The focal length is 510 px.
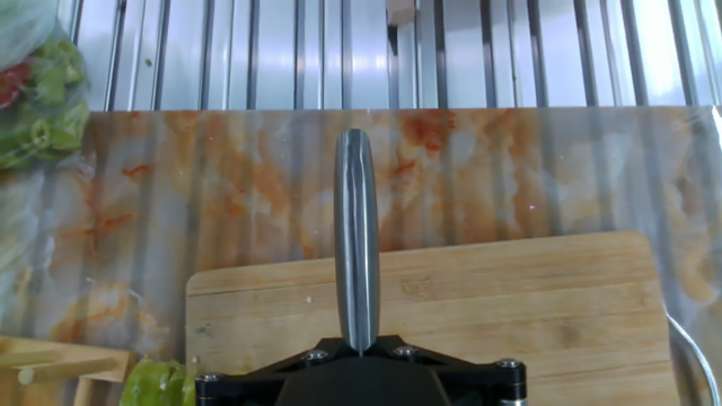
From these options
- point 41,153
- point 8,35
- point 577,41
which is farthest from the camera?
point 577,41

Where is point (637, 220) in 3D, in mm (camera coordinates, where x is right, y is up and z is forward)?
(210, -8, 394)

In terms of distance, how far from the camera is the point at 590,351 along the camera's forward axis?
35.5 centimetres

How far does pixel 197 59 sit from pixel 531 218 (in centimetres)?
31.1

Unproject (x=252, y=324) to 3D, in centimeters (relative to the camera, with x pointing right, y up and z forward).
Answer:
(-8.2, -8.2, 36.7)

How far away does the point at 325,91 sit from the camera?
432 mm

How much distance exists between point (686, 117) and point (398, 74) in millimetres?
236

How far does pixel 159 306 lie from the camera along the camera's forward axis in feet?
1.281

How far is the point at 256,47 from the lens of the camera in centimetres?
44.6

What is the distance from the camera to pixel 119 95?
0.438 m

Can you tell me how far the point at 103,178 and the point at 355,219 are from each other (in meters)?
0.337

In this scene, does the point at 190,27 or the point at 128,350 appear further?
the point at 190,27

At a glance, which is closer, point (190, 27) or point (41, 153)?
point (41, 153)

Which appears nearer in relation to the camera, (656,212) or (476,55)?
(656,212)

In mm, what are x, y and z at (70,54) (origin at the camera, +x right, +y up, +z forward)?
(-253, 133, 438)

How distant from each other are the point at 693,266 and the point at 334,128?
296 millimetres

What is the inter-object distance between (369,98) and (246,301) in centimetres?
19.3

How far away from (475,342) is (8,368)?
0.343m

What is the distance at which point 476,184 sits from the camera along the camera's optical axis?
0.406 metres

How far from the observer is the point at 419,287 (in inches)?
14.59

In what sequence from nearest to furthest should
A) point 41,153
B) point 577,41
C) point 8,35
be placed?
point 8,35, point 41,153, point 577,41

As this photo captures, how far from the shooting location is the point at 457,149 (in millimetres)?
414

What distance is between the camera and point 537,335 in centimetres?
35.9
